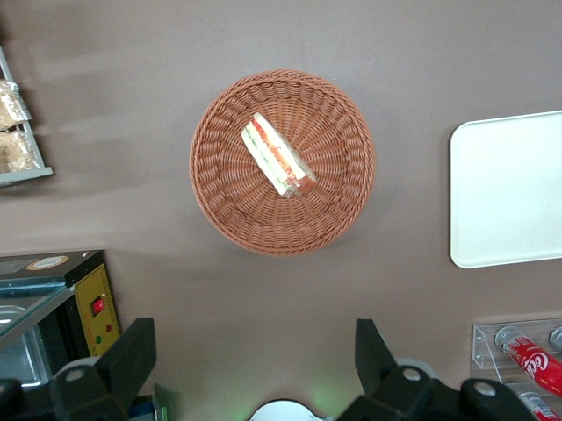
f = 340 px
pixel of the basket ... [219, 189]
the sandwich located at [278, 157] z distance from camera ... 49 cm
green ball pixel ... no green ball visible
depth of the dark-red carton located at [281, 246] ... dark-red carton not found
